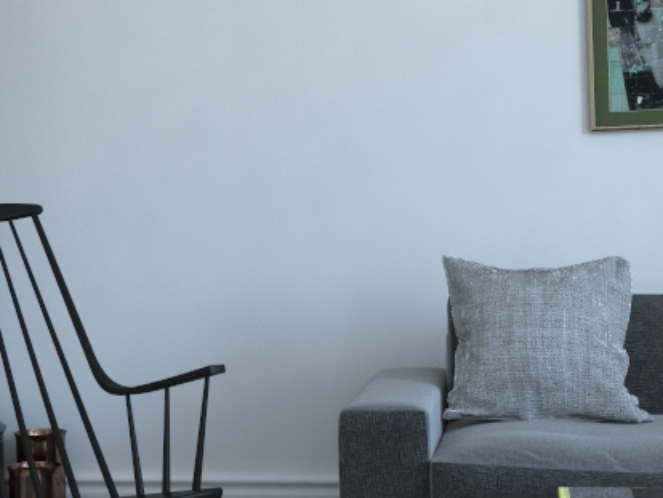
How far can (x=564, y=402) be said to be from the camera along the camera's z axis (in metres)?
3.83

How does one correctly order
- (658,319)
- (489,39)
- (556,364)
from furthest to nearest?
(489,39)
(658,319)
(556,364)

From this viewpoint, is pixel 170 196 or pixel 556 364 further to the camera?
pixel 170 196

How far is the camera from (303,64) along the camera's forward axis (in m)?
4.64

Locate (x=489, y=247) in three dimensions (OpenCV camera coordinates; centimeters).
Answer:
(51, -1, 457)

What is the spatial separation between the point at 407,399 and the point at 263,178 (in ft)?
4.31

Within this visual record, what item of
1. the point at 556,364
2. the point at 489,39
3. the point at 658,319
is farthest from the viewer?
the point at 489,39

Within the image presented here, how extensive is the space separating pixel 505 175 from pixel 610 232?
378 mm

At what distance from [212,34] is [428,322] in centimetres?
119

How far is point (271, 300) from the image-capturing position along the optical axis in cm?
466

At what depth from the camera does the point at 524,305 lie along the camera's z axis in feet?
12.9

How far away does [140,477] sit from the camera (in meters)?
3.09

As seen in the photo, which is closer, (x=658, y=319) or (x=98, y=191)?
(x=658, y=319)

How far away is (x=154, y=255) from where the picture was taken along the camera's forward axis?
471 cm

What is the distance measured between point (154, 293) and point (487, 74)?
1317 mm

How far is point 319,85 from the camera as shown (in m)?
4.63

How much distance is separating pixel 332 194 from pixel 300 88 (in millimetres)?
365

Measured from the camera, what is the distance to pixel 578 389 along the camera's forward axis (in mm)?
3825

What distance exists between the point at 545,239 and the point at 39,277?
170cm

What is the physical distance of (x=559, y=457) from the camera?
344cm

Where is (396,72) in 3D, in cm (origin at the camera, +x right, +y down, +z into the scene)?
(21, -58, 460)

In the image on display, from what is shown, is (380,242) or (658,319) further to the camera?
(380,242)

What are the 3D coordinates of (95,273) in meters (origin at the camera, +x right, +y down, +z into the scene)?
(-0.80, 0.08, 4.74)
